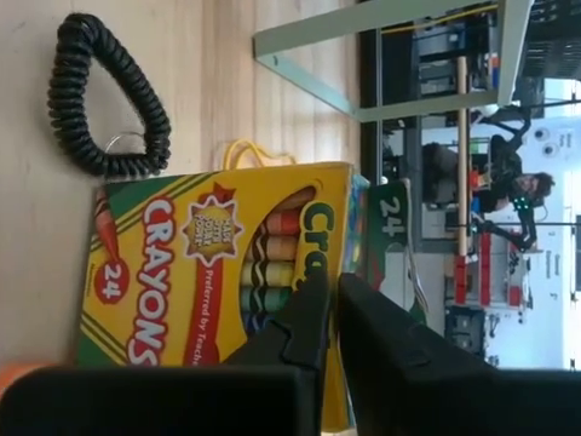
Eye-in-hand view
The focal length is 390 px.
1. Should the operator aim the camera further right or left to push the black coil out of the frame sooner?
right
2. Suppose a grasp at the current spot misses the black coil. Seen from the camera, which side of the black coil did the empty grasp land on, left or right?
right
